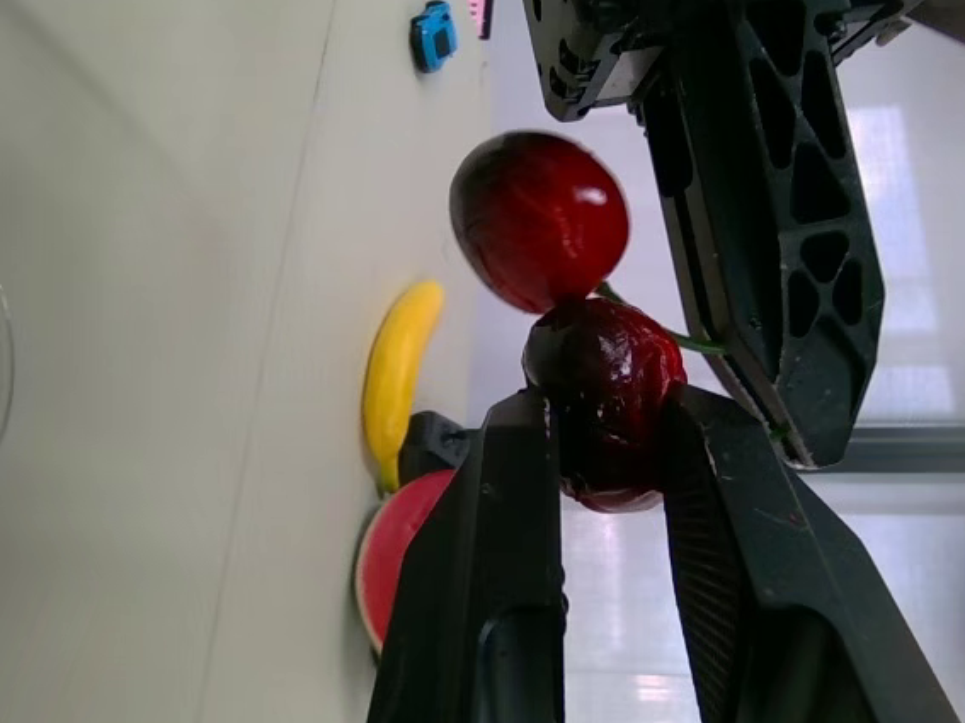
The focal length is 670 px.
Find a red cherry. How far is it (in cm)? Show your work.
Position in the image: (538, 211)
Edges: (471, 152), (600, 281)
Size in the image = sqrt((600 - 471)**2 + (281 - 152)**2) = 182 px
True size ~ 2.7 cm
Depth = focal length * true size / size in the image = 670 * 2.7 / 182 = 9.9 cm
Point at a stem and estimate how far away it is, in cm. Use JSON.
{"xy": [708, 347], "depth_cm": 10.6}
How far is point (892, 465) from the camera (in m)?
0.801
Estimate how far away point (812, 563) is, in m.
0.061
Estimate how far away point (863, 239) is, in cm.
9.9
